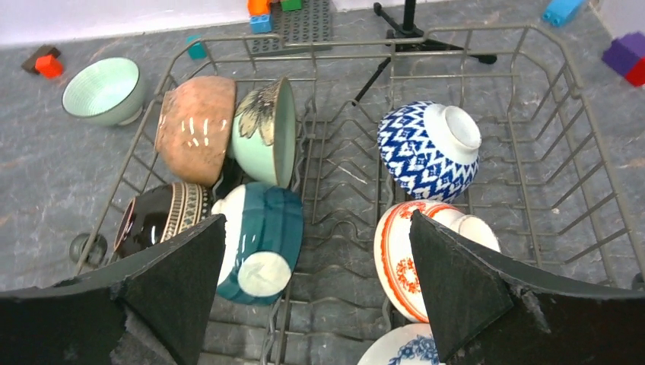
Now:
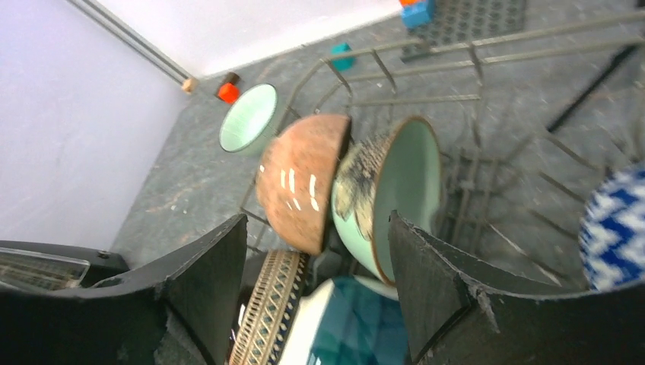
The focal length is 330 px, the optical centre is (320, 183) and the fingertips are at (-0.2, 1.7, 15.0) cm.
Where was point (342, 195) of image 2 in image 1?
[246, 121]
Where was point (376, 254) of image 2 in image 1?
[274, 157]
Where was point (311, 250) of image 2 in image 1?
[210, 177]
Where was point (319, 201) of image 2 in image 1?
[224, 131]
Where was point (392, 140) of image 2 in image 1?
[281, 85]
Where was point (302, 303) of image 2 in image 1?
[218, 205]
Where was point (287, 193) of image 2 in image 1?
[194, 127]
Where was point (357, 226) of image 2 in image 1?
[260, 138]
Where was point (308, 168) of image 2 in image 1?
[214, 107]
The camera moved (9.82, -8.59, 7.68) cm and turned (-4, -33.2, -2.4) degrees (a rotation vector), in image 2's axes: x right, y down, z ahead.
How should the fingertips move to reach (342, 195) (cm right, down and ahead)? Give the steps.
Match in image 1: (246, 121)
Lens distortion: small
Without the rotation = (246, 121) rotated by (4, 33.2, 2.4) degrees = (448, 94)
Disparity in x = 448 − 342 = 106 px
Pixels from centre = 448 − 320 = 128 px
Depth = (focal length × move right − pixels from centre × move ahead) ÷ disparity = (330 × 9.82 − 128 × 7.68) ÷ 106 = (3240.6 − 983.04) ÷ 106 = 2257.56 ÷ 106 = 21.3 cm
Right of the camera = (x − centre x) × depth ÷ focal length = (342 − 320) × 21.3 ÷ 330 = 1.4 cm
Down from the camera = (y − centre y) × depth ÷ focal length = (195 − 183) × 21.3 ÷ 330 = 0.8 cm
From the fingertips = (right, down, depth) − fingertips = (1.4, 0.8, 21.3) − (-0.2, 1.7, 15.0) = (1.6, -0.9, 6.3) cm
Would the fingertips close on that exact spot? no
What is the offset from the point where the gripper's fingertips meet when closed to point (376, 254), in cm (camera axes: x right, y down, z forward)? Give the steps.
Match in image 1: (274, 157)
Lens distortion: small
Without the rotation = (274, 157) rotated by (4, 33.2, 2.4) degrees = (478, 132)
Disparity in y = 132 − 254 = -122 px
Pixels from centre = 132 − 183 = -51 px
Depth = (focal length × move down − pixels from centre × move ahead) ÷ disparity = (330 × (-8.59) − (-51) × 7.68) ÷ (-122) = (-2834.7 − (-391.68)) ÷ (-122) = -2443.02 ÷ (-122) = 20.0 cm
Right of the camera = (x − centre x) × depth ÷ focal length = (376 − 320) × 20.0 ÷ 330 = 3.4 cm
Down from the camera = (y − centre y) × depth ÷ focal length = (254 − 183) × 20.0 ÷ 330 = 4.3 cm
From the fingertips = (right, down, depth) − fingertips = (3.4, 4.3, 20.0) − (-0.2, 1.7, 15.0) = (3.6, 2.6, 5.0) cm
Would the fingertips close on that exact spot? no
